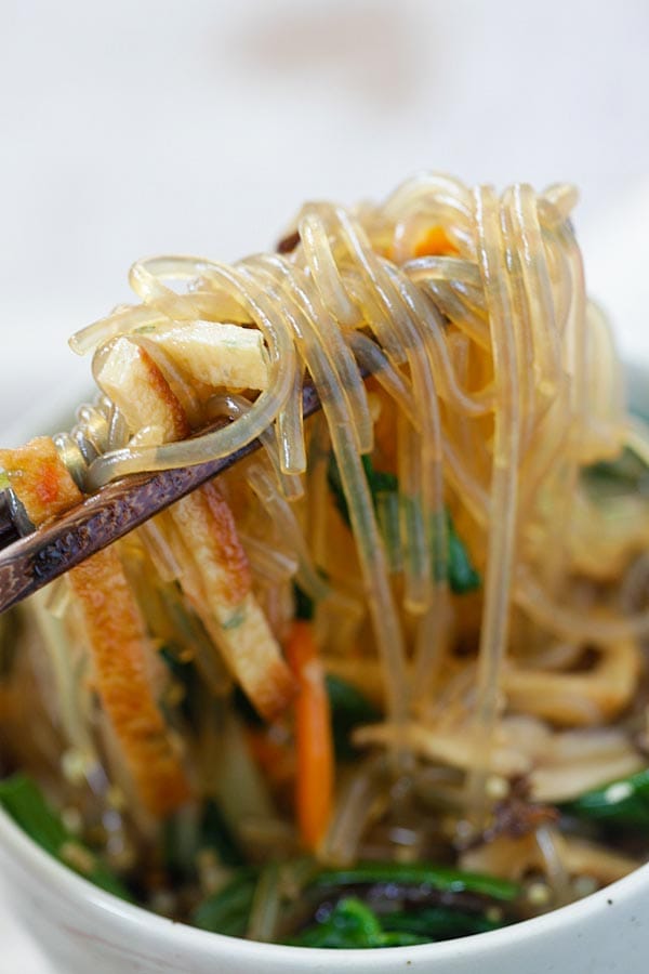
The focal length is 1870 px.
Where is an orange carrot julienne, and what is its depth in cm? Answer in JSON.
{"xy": [310, 737], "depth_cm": 30.1}
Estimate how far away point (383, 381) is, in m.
0.27
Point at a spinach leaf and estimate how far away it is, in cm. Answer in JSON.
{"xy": [389, 490], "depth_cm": 28.9}
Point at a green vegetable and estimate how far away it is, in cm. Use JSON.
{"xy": [420, 878], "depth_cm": 29.5}
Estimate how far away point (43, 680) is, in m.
0.33
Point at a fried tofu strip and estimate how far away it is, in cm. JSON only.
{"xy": [206, 540], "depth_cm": 26.8}
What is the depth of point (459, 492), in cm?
29.1
